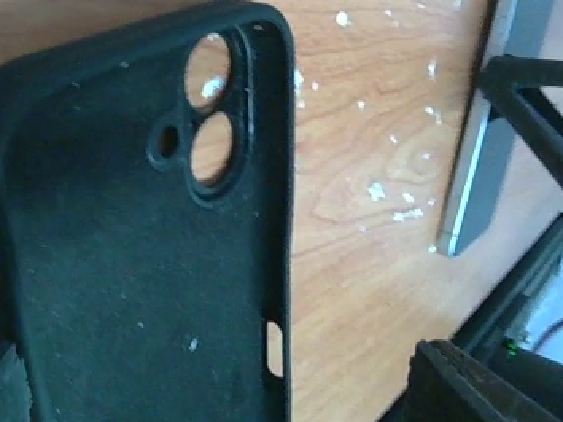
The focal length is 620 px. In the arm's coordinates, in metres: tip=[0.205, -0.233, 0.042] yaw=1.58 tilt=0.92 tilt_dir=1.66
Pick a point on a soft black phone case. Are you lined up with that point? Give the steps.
Soft black phone case: at (134, 277)
Spot straight below the gripper: (83, 309)
Gap right in the image: about 0.013 m
Gap up in the image: about 0.001 m
Image right, in the arm's axes = (cos(yaw), sin(yaw)) = (cos(1.58), sin(1.58)) = (-0.009, 1.000)
Image up, in the arm's axes = (-sin(yaw), cos(yaw)) = (-1.000, -0.009)
Move = gap right * image right + gap up * image up = 0.013 * (-0.009, 1.000) + 0.001 * (-1.000, -0.009) = (-0.001, 0.013) m
Target = tip + move = (0.205, -0.233) + (-0.001, 0.013) = (0.204, -0.220) m
Distance to move = sqrt((-0.001)^2 + 0.013^2) = 0.013 m
Lined up (within 0.02 m)? 0.013 < 0.02, so yes
